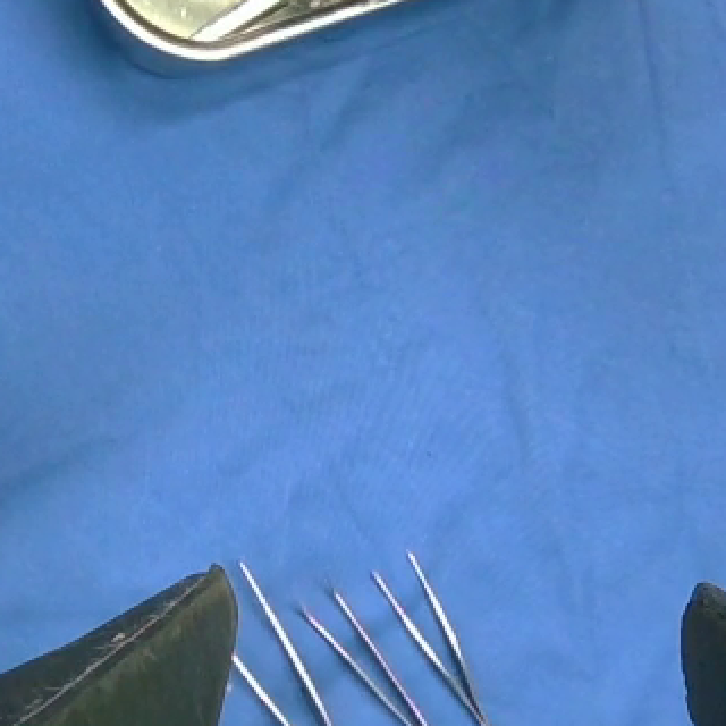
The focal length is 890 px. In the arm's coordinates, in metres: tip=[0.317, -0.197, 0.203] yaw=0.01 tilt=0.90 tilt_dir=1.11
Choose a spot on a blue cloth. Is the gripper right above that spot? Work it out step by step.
Blue cloth: pixel (552, 280)
Where the gripper would land: (198, 496)
Offset right in the picture ≈ 0.144 m
Offset up in the picture ≈ 0.082 m
Picture right, in the arm's axes = (cos(yaw), sin(yaw)) = (cos(0.01), sin(0.01)) = (1.000, 0.010)
Picture up, in the arm's axes = (-sin(yaw), cos(yaw)) = (-0.010, 1.000)
Move = offset right × picture right + offset up × picture up = 0.144 × (1.000, 0.010) + 0.082 × (-0.010, 1.000) = (0.143, 0.083) m
Target = tip + move = (0.317, -0.197) + (0.143, 0.083) = (0.460, -0.114) m
Length of the move = √(0.143² + 0.083²) = 0.165 m
Lined up (within 0.02 m)? 0.165 ≥ 0.02, so no
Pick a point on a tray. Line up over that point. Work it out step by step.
Tray: pixel (193, 1)
Where the gripper would land: (198, 496)
Offset right in the picture ≈ 0.002 m
Offset up in the picture ≈ 0.164 m
Picture right, in the arm's axes = (cos(yaw), sin(yaw)) = (cos(0.01), sin(0.01)) = (1.000, 0.010)
Picture up, in the arm's axes = (-sin(yaw), cos(yaw)) = (-0.010, 1.000)
Move = offset right × picture right + offset up × picture up = 0.002 × (1.000, 0.010) + 0.164 × (-0.010, 1.000) = (0.000, 0.164) m
Target = tip + move = (0.317, -0.197) + (0.000, 0.164) = (0.317, -0.033) m
Length of the move = √(0.000² + 0.164²) = 0.164 m
Already lined up (within 0.02 m)? 0.164 ≥ 0.02, so no
